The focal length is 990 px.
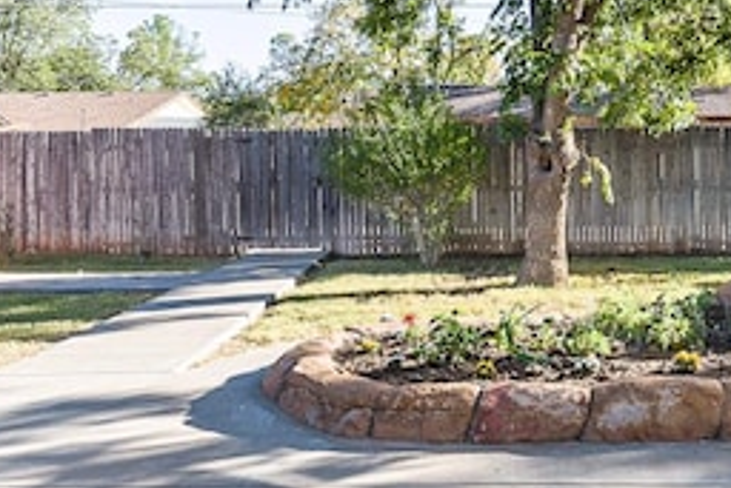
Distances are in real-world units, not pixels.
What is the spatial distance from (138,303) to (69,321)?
86cm

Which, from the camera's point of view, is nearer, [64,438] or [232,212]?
[64,438]

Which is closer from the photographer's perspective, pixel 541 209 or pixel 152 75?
pixel 541 209

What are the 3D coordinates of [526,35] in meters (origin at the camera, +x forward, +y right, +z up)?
(8.77, 1.46, 1.88)

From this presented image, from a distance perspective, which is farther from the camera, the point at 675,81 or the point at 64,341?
the point at 675,81

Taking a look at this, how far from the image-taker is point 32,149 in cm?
1415

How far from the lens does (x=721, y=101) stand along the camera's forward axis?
22342 mm

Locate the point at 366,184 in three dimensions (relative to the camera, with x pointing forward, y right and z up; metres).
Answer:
(11.27, 0.06, 0.68)

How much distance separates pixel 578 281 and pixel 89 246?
281 inches

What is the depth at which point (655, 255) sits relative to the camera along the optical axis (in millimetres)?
11997

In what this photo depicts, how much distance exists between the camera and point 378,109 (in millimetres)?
11200

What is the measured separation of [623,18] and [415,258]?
4.29 meters

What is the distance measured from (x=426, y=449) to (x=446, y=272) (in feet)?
22.0

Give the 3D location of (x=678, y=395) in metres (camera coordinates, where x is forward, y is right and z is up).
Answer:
(4.26, 1.38, -0.68)

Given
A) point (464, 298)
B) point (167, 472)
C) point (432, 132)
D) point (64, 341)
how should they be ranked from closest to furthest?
point (167, 472) → point (64, 341) → point (464, 298) → point (432, 132)

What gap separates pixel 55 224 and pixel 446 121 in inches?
233

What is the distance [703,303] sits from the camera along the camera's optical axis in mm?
6120

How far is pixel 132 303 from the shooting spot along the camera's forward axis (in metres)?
9.20

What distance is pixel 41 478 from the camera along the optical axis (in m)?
4.29

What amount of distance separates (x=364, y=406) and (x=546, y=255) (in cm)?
542

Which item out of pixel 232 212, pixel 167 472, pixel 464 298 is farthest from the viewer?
pixel 232 212

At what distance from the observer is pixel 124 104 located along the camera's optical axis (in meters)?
34.5

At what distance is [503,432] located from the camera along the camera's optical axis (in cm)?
436
